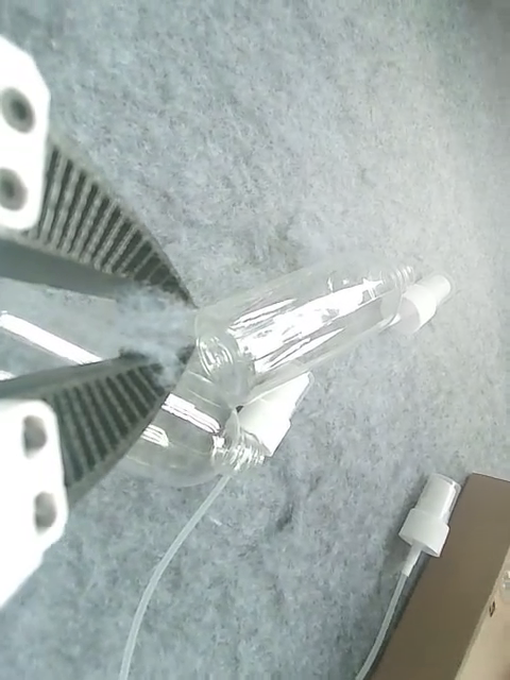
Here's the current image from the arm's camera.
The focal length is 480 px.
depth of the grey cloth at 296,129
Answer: around 22.9 cm
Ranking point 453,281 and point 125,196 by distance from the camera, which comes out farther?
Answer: point 453,281
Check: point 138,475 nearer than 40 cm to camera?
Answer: yes
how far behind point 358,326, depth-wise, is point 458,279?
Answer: around 6.9 cm
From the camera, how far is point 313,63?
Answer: around 23.3 cm
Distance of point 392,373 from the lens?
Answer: around 26.8 cm
